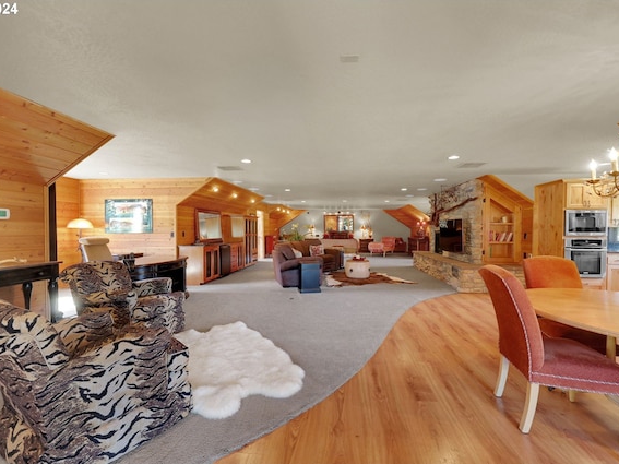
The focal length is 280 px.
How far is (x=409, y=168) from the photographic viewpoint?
17.4ft

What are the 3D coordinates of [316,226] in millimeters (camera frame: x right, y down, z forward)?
(434, -323, 16682)

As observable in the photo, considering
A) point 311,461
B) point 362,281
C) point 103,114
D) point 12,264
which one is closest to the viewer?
point 311,461

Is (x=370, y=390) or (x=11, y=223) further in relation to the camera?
(x=11, y=223)

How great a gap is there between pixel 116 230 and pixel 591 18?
25.8 feet

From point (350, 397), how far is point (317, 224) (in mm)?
14587

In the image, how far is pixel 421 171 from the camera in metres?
5.61

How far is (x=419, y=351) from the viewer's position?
3004 mm

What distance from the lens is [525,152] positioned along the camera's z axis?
13.3 feet

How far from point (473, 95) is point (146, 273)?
4757 mm

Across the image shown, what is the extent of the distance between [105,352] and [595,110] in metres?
4.46

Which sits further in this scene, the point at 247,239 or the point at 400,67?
the point at 247,239

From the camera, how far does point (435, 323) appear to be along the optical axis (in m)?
3.87

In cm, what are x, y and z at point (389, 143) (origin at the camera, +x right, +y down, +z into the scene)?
(109, -120, 375)

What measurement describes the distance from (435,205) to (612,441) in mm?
7856

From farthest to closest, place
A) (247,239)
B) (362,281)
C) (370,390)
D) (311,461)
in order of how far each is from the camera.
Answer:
(247,239) > (362,281) > (370,390) > (311,461)

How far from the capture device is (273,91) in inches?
91.7

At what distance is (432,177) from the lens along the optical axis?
6180 millimetres

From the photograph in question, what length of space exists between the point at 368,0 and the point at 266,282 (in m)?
6.26

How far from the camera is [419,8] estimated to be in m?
1.42

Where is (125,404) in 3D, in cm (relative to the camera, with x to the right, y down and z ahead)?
(-110, 103, 171)

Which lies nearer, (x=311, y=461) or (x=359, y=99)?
(x=311, y=461)

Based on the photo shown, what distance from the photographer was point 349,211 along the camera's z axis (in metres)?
16.0
